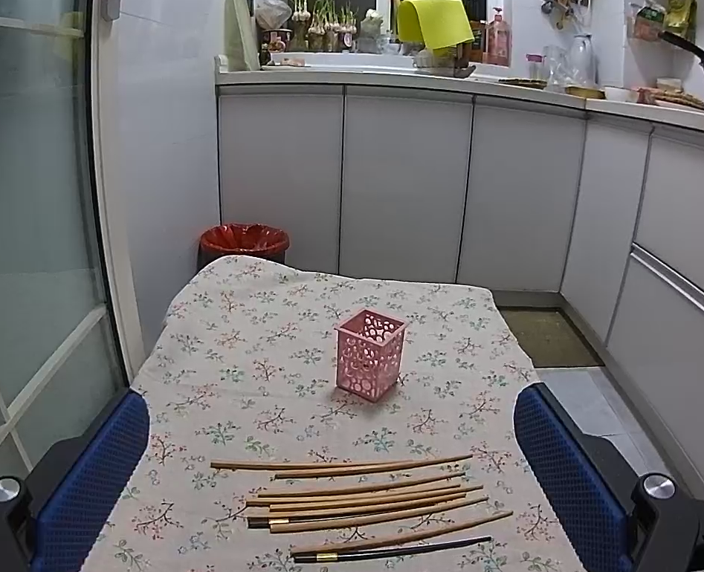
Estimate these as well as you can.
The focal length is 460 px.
> Work out how much farther pixel (314, 108) lies from the camera than the perforated pink plastic holder at pixel (372, 351) does.
73.1cm.
> distance from camera to pixel (650, 236)?
100.3cm.
> Length of the straight line joining the perforated pink plastic holder at pixel (372, 351) and pixel (212, 468)?
25.6cm.
